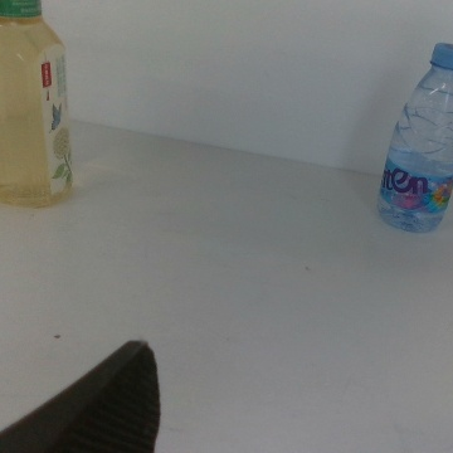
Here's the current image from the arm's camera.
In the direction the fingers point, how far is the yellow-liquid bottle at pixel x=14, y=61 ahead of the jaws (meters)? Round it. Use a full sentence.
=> The axial distance from the jaws to the yellow-liquid bottle at pixel x=14, y=61 is 0.33 meters.
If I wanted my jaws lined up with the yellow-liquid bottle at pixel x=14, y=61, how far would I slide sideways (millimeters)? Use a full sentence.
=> Relative to the jaws, the side-to-side position of the yellow-liquid bottle at pixel x=14, y=61 is 217 millimeters left.
